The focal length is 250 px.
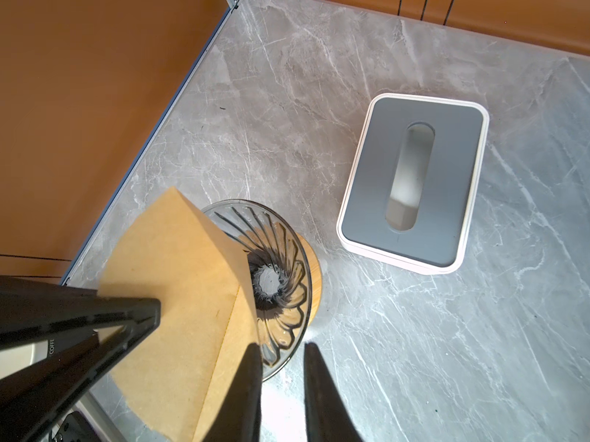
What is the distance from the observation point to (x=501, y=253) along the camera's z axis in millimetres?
293

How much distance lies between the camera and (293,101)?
395 millimetres

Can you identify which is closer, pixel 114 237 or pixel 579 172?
pixel 579 172

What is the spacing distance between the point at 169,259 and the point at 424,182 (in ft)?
0.836

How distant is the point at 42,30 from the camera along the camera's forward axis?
1.020 feet

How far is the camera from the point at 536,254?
28.5 cm

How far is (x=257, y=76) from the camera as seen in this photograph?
42.3cm

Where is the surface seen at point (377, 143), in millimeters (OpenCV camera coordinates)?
(95, -84, 289)

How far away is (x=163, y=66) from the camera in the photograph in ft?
1.521

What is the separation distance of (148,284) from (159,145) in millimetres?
391

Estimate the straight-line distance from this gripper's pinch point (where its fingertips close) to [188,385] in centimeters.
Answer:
5.8

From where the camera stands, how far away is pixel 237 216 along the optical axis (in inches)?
7.00

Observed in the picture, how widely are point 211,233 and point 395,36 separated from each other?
0.418 metres

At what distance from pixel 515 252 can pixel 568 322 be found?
0.244 feet

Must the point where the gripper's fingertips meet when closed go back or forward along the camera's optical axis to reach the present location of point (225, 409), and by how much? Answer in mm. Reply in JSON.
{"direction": "back", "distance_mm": 30}

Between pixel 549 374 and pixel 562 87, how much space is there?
12.28 inches

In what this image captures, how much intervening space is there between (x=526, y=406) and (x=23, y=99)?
0.693m

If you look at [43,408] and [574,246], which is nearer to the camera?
[43,408]

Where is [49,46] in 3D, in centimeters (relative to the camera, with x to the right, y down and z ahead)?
(-34.0, -22.6, 32.3)

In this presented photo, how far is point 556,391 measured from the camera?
25.9 cm

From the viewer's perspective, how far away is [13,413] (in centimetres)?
9.1

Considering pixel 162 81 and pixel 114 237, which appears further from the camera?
pixel 162 81

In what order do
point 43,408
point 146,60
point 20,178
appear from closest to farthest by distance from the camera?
point 43,408 < point 20,178 < point 146,60

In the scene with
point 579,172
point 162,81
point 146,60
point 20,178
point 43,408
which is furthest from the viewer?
point 162,81

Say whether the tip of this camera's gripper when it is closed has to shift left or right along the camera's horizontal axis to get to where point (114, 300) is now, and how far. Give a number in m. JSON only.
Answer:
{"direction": "left", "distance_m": 0.074}

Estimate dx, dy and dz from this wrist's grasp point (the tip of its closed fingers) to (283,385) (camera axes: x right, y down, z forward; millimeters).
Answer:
(-11, 144, 218)

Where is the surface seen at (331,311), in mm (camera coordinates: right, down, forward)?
(45, 107, 319)
